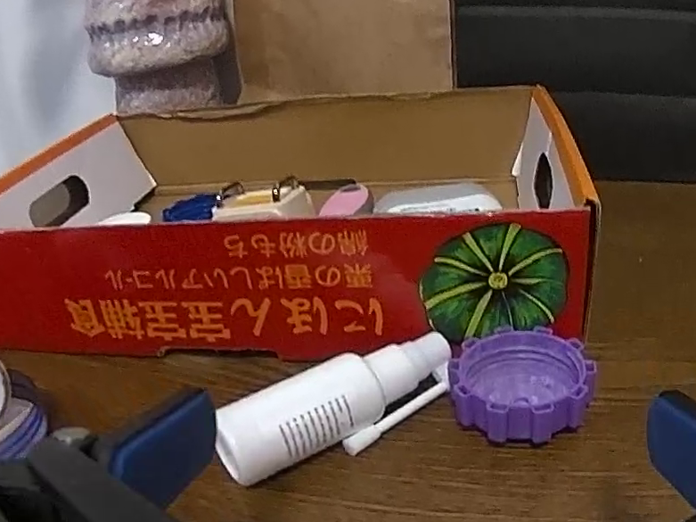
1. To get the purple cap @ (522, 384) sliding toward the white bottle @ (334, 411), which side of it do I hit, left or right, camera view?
right
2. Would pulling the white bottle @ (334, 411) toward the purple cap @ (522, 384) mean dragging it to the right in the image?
yes
